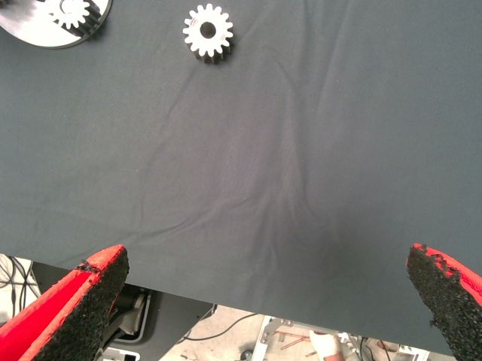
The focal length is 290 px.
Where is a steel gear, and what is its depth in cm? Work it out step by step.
Pixel: (208, 34)
Opposite edges: (184, 29), (232, 36)
Size in the image = sqrt((232 - 184)^2 + (36 - 29)^2) = 49 px
True size ≈ 5.0 cm
Distance = focal length * true size / size in the image = 290 * 5.0 / 49 = 29.6 cm
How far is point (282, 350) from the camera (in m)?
1.30
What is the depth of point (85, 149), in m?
0.34
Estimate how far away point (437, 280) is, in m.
0.08
